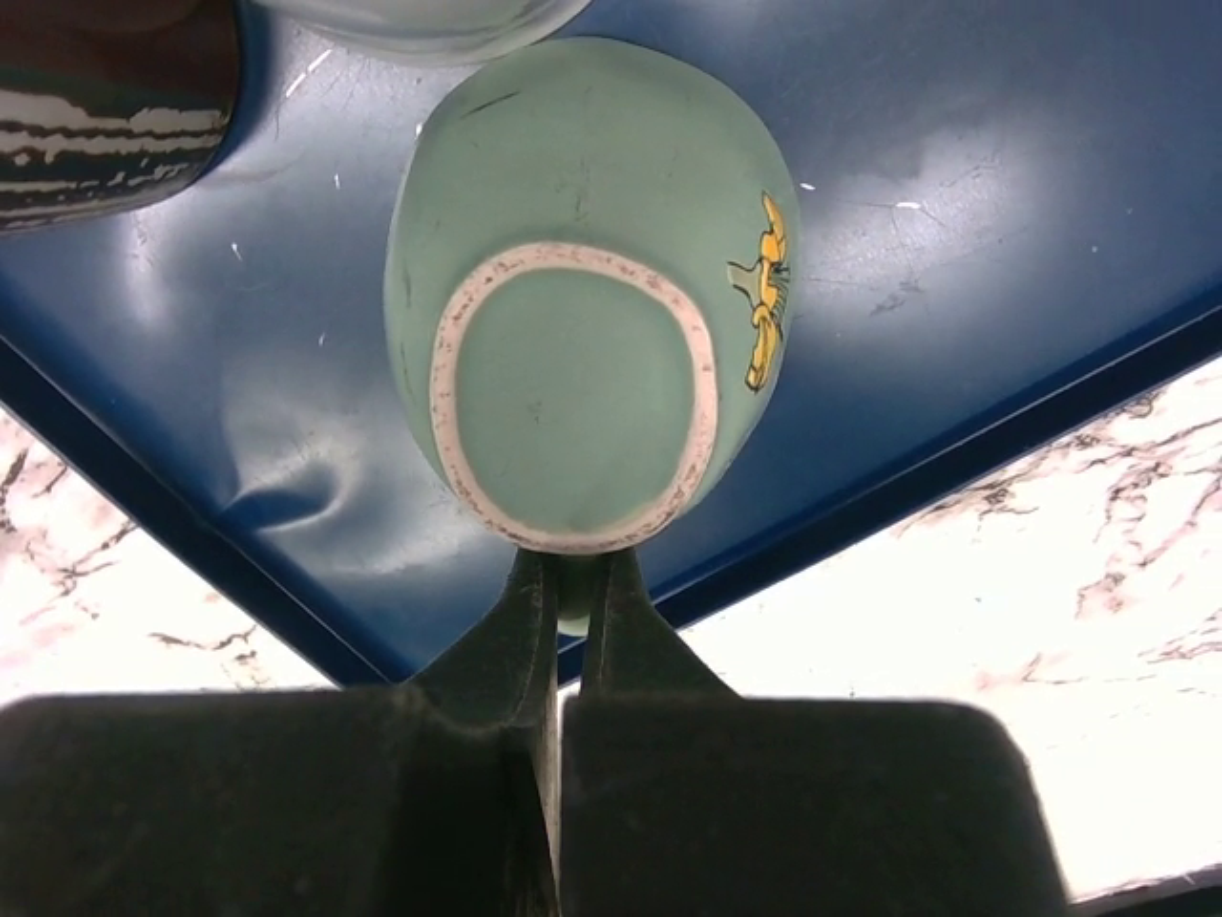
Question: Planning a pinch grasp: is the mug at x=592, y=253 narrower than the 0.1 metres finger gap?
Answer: yes

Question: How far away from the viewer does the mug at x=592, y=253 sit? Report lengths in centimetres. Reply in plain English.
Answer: Relative to the camera, the mug at x=592, y=253 sits at a depth of 9.5 centimetres.

